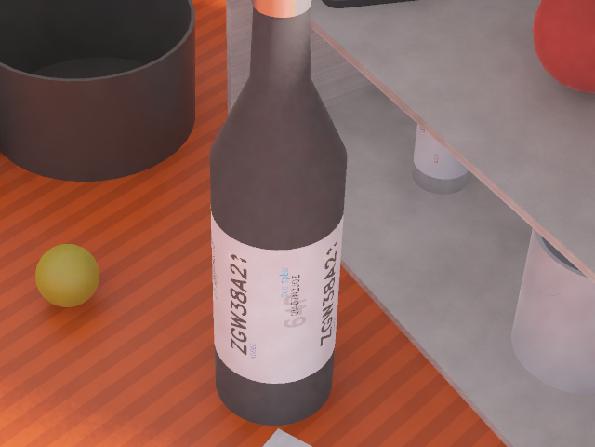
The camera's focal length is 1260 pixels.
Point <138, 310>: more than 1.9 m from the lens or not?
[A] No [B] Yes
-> [A]
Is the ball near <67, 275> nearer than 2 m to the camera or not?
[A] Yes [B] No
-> [A]
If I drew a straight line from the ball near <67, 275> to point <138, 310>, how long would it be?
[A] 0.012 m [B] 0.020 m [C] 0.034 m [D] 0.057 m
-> [D]
